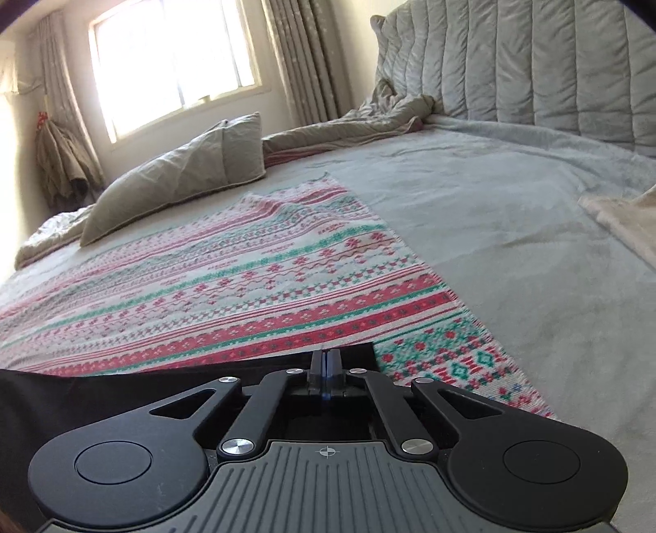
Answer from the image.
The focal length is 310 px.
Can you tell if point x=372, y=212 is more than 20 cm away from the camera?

Yes.

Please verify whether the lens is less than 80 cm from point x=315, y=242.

Yes.

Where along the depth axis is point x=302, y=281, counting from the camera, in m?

About 0.277 m.

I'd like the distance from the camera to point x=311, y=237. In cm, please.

About 35.0 cm.

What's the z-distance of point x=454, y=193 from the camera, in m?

About 0.386 m.

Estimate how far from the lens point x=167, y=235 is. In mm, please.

About 537 mm.

